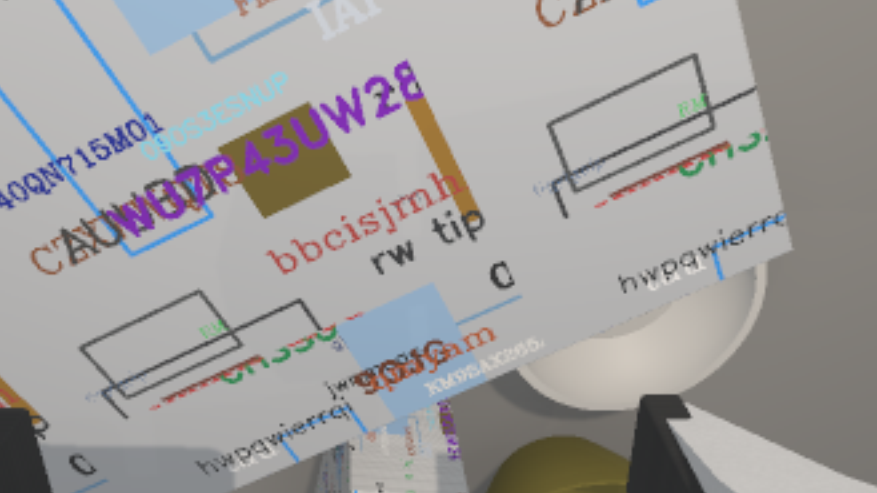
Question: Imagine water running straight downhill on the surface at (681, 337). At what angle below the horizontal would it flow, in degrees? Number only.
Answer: 46

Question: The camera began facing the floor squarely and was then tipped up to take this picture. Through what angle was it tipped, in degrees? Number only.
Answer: 30

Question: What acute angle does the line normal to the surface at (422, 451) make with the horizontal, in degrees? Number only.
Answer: 0

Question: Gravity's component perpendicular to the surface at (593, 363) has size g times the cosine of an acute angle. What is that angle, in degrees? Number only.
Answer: 45

